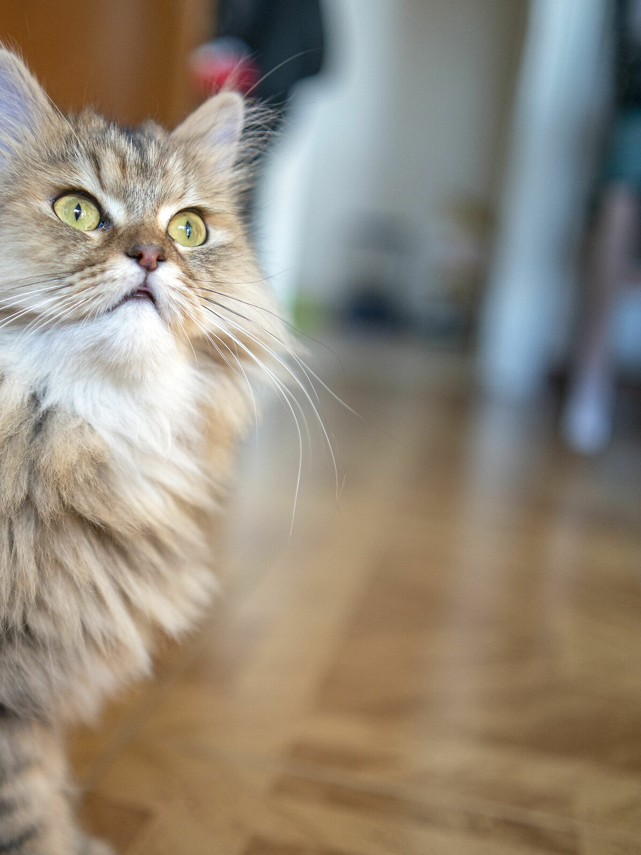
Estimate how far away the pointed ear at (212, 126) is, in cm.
55.6
